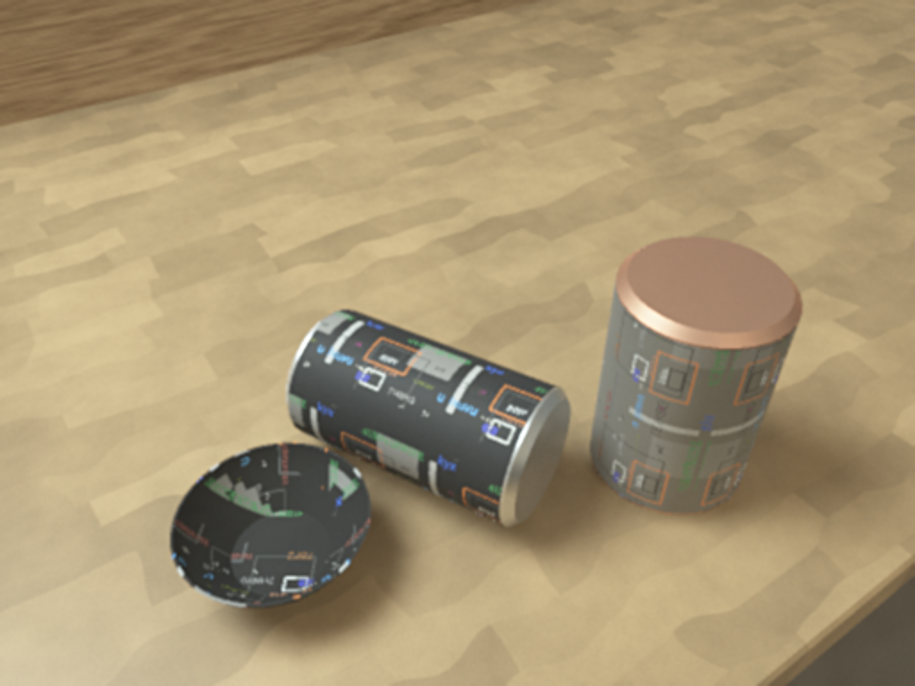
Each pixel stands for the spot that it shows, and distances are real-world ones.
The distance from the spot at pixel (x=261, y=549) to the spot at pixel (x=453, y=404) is 10.9cm.
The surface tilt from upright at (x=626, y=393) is 0 deg.
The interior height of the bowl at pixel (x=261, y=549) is 2.6cm.
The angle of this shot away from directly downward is 49 deg.
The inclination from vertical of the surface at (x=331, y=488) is 38 deg.
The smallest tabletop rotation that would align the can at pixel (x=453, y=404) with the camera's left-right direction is 30 deg.
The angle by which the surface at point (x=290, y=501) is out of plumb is 43 deg.
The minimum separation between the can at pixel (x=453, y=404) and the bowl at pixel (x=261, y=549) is 0.6cm.
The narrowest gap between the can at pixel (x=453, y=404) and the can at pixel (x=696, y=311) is 1.3cm.
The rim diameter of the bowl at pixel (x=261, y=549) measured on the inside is 8.1cm.
